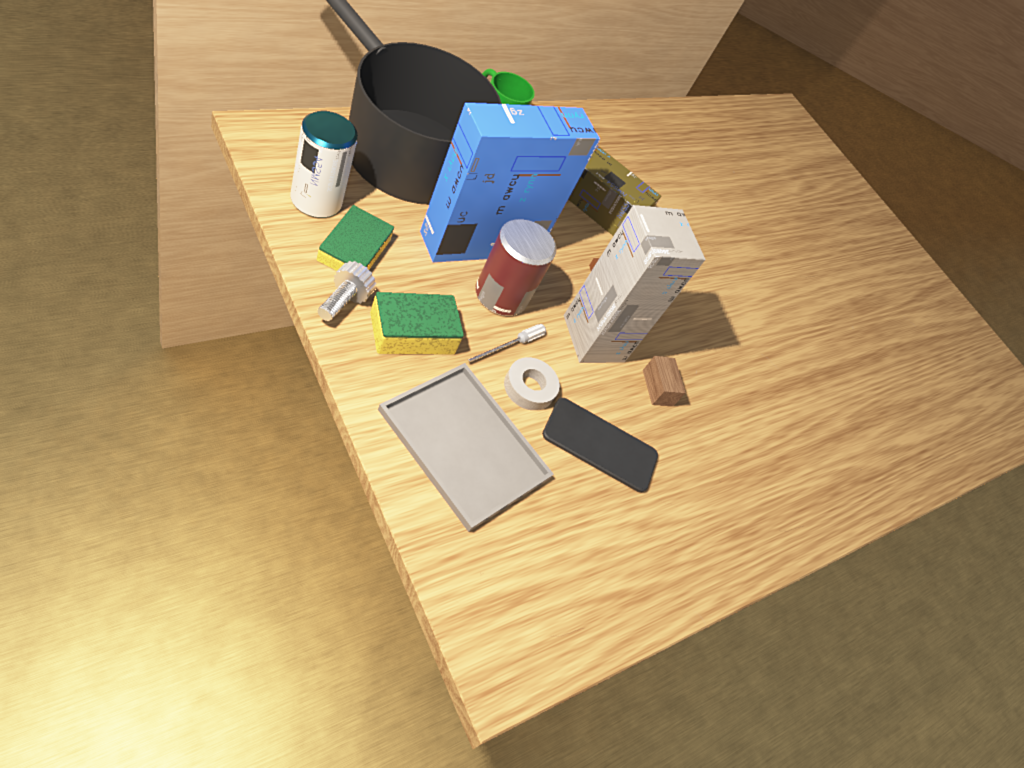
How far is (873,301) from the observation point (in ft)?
4.38

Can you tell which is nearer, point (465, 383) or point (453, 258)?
point (465, 383)

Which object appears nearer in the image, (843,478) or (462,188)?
(462,188)

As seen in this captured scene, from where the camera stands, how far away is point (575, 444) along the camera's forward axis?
3.086 ft

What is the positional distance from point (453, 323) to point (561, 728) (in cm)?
109.0

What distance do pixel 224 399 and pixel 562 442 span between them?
1135 mm

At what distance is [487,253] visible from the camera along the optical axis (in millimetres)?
1062

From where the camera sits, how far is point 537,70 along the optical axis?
5.299 ft

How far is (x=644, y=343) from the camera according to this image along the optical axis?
108.9 centimetres

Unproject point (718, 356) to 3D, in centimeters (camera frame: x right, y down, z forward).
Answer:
(29.7, -4.0, 112.6)

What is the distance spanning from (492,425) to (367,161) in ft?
1.35

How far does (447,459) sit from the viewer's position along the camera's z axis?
0.88 metres

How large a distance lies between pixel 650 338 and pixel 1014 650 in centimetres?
184.3

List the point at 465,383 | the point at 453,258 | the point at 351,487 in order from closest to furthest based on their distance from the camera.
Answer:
the point at 465,383 → the point at 453,258 → the point at 351,487

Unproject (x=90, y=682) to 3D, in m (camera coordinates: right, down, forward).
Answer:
(-0.761, 0.539, 1.414)

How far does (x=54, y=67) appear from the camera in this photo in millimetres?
2187

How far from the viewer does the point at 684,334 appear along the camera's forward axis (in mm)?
1127
